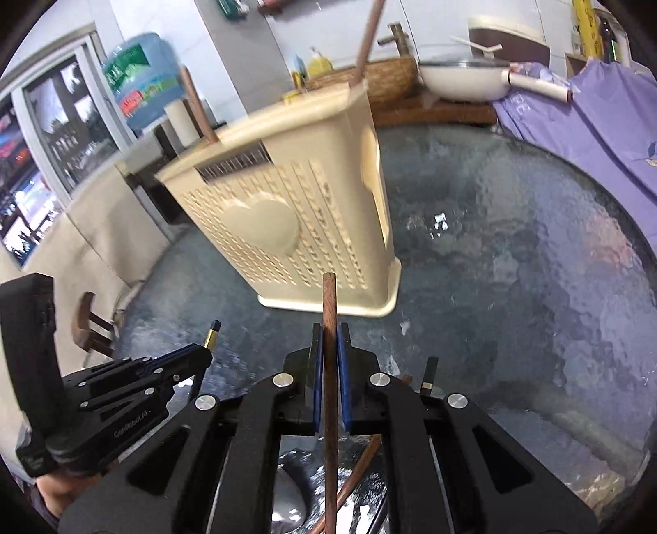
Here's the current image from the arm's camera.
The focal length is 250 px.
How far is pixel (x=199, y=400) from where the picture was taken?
64 millimeters
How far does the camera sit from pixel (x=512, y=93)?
412 millimeters
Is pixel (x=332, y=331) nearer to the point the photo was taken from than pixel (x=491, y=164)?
Yes
